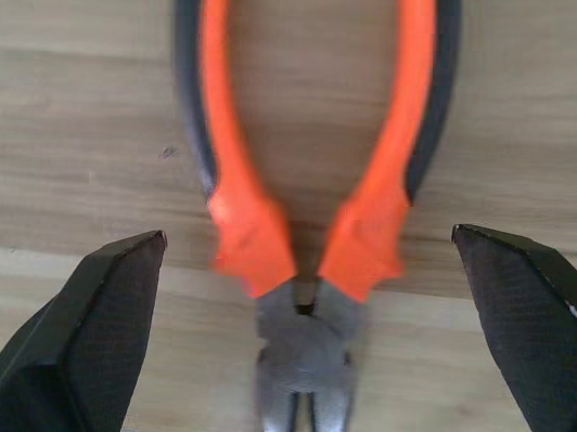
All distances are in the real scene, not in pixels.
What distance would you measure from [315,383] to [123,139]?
8.2cm

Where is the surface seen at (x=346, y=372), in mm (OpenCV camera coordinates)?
(15, 40, 110)

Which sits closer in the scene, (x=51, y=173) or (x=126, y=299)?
(x=126, y=299)

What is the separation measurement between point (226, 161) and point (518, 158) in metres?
0.074

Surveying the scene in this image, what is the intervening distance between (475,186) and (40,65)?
0.388 feet

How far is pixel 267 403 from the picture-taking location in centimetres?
11.2

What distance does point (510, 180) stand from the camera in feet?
0.365

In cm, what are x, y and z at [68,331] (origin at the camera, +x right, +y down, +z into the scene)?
(-3.2, 1.7, 6.2)

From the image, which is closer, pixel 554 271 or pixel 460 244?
pixel 554 271

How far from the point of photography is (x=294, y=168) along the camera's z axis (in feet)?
0.355

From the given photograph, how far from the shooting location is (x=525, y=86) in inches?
4.15

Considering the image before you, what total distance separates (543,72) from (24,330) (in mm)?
123

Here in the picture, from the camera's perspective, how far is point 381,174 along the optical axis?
0.318 ft

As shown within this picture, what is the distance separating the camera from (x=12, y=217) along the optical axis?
11.9 cm

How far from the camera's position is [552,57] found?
10.4 centimetres

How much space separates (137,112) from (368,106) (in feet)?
0.196

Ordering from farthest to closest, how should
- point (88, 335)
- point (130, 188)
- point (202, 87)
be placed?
point (130, 188), point (202, 87), point (88, 335)

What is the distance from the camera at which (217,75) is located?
94mm

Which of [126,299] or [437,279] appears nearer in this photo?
[126,299]

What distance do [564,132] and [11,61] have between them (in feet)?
0.476

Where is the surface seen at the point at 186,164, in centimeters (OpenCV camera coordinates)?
(-2.7, -1.4, 11.2)

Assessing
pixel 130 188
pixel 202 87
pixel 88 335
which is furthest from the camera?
pixel 130 188

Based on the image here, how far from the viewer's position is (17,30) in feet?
0.351
